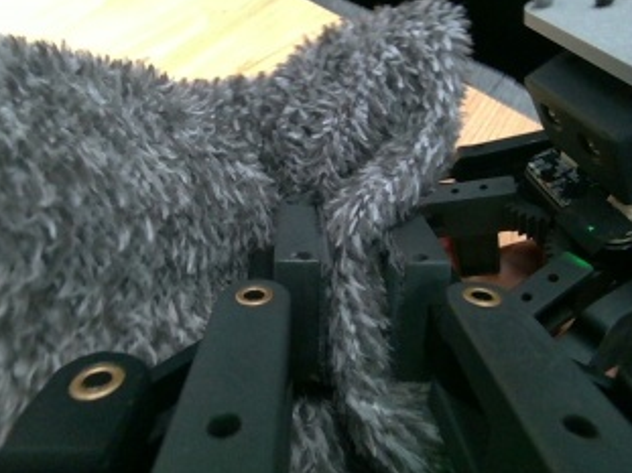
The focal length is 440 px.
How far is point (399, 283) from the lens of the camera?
0.085m

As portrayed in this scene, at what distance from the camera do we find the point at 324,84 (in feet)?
0.361

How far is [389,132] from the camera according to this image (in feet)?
0.341

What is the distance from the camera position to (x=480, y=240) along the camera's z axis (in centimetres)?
16.9

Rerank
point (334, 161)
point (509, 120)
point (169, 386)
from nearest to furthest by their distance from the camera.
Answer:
1. point (169, 386)
2. point (334, 161)
3. point (509, 120)

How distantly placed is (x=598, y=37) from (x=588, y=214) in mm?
48

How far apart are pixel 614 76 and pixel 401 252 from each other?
7.3 cm

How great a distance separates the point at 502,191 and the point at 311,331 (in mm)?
99

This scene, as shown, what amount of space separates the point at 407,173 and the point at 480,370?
48 millimetres

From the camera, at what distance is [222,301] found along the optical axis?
76mm

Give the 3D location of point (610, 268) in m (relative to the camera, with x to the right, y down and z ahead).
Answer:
(0.084, 0.009, 0.125)

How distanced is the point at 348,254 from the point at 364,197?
13 millimetres

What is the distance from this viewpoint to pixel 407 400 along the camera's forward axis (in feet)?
0.266

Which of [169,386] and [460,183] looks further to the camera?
[460,183]

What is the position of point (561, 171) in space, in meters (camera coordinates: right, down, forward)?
(0.079, -0.021, 0.141)

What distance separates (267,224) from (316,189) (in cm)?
1.6

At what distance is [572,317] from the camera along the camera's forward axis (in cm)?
12.5

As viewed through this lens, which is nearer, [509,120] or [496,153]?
[496,153]

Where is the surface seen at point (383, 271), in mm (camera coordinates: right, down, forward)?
(14, 7, 93)

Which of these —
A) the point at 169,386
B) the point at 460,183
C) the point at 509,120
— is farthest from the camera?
the point at 509,120

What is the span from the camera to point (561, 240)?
0.444 feet

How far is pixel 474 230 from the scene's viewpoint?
16.5 centimetres

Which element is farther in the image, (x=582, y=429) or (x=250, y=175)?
(x=250, y=175)
